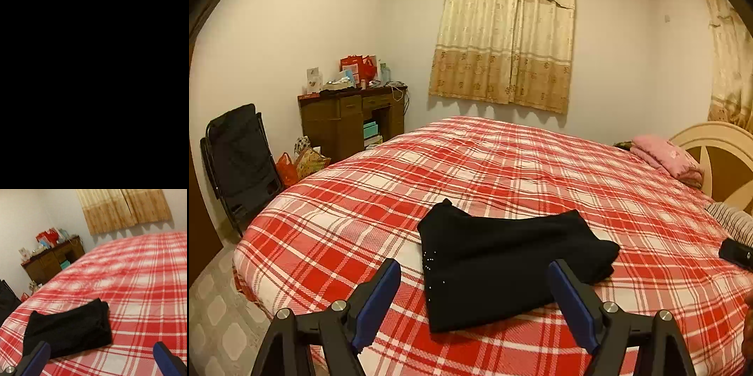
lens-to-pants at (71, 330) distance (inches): 12
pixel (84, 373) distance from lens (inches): 9
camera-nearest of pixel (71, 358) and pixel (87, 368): pixel (87, 368)
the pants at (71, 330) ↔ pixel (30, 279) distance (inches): 86
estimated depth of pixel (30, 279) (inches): 86
